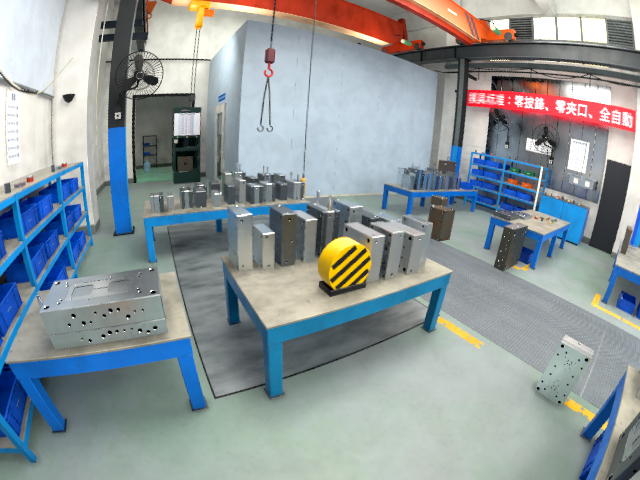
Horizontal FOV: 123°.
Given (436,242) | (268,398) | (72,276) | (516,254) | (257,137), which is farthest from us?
(257,137)

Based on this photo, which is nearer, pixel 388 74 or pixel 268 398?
pixel 268 398

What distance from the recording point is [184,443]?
115.7cm

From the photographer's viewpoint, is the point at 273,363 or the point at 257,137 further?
the point at 257,137

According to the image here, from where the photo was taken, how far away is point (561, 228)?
4.007 metres

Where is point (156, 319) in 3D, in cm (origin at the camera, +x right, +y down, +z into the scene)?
(-73.1, 35.6, 116.1)

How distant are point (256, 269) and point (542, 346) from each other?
97.01 inches

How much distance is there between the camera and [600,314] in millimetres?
2352

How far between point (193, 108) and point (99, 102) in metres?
2.792

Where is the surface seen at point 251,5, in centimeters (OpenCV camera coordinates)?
(-162.3, -555.5, 538.7)

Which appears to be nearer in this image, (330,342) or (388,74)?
(330,342)

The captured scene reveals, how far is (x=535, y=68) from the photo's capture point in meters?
5.102

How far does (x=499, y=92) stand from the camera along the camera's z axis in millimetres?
6224

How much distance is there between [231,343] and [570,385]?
93.66 inches

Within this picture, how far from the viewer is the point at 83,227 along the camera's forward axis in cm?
354.1

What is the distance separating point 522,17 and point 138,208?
34.884 feet

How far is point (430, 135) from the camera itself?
26.454 feet

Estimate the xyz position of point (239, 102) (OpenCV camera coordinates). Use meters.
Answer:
(-1.559, -2.663, 5.201)

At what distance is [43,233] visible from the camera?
6.323ft

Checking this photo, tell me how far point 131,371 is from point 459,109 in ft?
27.340

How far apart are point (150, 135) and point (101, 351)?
1208.8cm

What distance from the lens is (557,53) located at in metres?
4.144

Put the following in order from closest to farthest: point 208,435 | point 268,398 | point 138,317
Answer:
1. point 138,317
2. point 208,435
3. point 268,398
